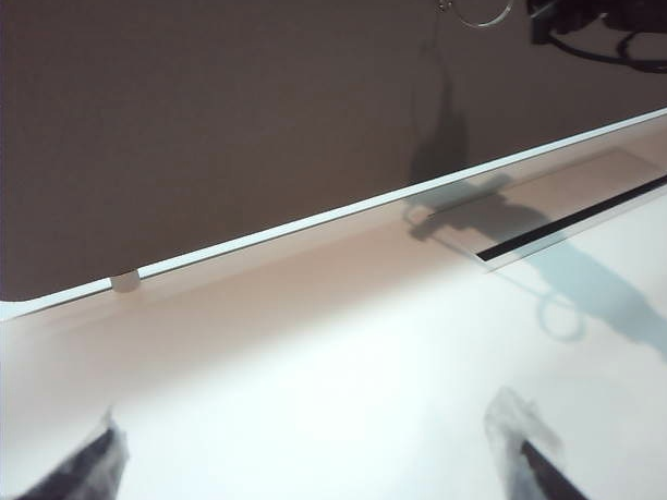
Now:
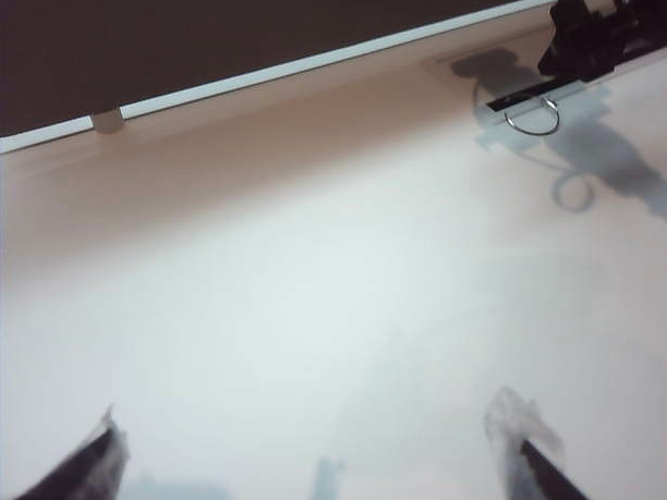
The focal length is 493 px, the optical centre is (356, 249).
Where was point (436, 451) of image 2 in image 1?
out of view
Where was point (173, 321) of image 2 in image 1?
[171, 486]
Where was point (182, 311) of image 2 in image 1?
[180, 474]
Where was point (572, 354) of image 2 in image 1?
out of view
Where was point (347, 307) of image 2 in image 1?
[344, 467]
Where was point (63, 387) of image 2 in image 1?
out of view
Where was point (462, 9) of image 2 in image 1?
[448, 170]
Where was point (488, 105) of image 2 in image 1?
[477, 255]
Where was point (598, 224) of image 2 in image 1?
[590, 372]
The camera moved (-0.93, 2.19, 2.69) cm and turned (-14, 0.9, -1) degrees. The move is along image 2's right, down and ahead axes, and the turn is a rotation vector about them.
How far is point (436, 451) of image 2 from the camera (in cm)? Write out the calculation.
Match in image 1: out of view, so can't triangulate
Depth by eye ≈ 27.6 cm
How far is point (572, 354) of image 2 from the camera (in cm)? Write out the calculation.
Match in image 1: out of view, so can't triangulate
Depth by eye ≈ 32.2 cm
